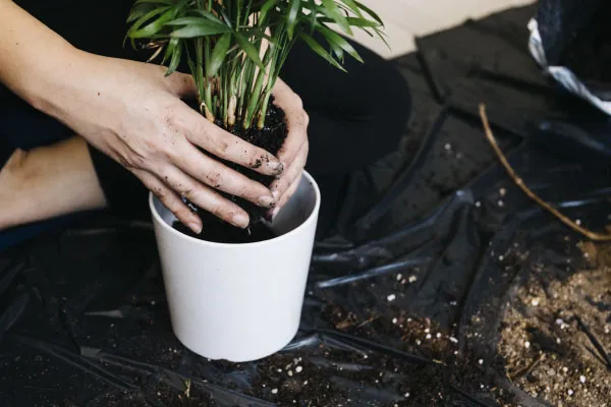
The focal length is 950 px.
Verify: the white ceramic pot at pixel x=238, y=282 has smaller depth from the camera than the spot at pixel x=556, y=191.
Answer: Yes
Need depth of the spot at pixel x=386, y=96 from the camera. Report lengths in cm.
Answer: 93.6 centimeters
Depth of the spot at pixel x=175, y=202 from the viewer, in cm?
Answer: 68.3 centimeters
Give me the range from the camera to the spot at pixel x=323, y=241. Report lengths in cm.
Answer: 90.9 centimeters
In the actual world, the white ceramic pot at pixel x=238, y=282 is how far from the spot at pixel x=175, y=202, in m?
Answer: 0.078 meters
